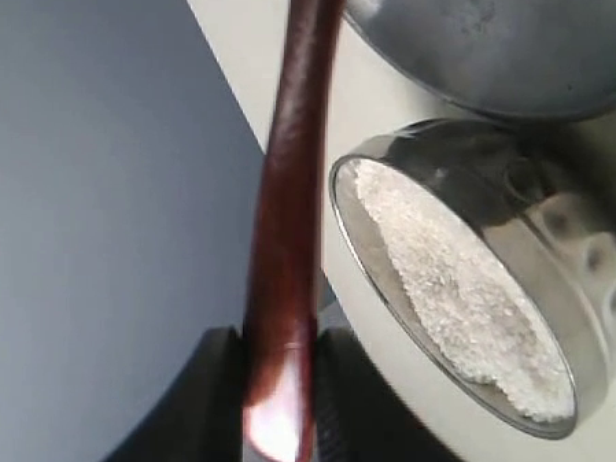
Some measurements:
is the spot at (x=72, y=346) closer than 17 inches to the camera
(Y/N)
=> N
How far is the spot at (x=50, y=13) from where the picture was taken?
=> approx. 748 millimeters
